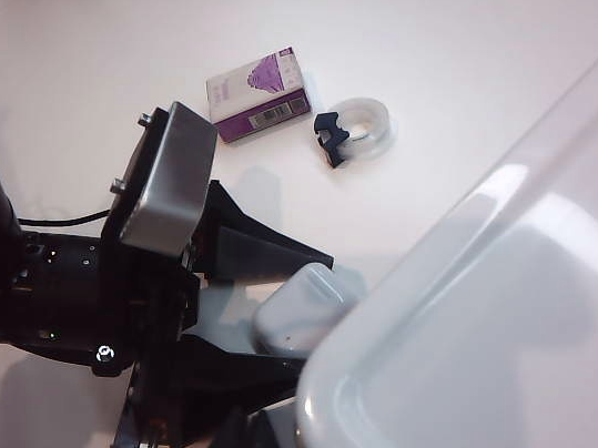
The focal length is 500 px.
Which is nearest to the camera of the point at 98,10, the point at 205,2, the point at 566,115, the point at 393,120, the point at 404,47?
the point at 566,115

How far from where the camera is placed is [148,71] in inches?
19.70

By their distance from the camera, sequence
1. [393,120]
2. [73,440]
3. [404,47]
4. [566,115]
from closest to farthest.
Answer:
[566,115] → [73,440] → [393,120] → [404,47]

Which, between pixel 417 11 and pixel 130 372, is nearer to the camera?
pixel 130 372

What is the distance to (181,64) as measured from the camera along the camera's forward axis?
487mm

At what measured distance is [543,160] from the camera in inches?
4.44

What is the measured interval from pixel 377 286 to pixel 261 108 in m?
0.289

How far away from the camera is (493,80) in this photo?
34.6 cm

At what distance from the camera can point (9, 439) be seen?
0.306 m

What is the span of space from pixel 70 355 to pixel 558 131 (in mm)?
228

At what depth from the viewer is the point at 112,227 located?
0.187 metres

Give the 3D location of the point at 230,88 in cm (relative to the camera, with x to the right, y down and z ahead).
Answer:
(-5.3, -10.5, 39.1)

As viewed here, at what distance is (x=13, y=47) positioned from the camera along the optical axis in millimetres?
639

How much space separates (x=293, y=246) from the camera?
0.296 meters

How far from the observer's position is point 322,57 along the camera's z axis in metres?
0.423

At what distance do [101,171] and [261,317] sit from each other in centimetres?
23.6

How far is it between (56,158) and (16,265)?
10.42 inches

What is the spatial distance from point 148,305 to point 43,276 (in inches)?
1.92

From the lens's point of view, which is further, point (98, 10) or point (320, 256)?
point (98, 10)

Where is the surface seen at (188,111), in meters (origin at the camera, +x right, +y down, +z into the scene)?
(-0.045, -0.046, 0.207)

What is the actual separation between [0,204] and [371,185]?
20.8cm

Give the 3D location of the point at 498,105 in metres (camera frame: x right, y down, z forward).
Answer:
(0.130, -0.077, 0.332)

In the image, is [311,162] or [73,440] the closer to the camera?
[73,440]
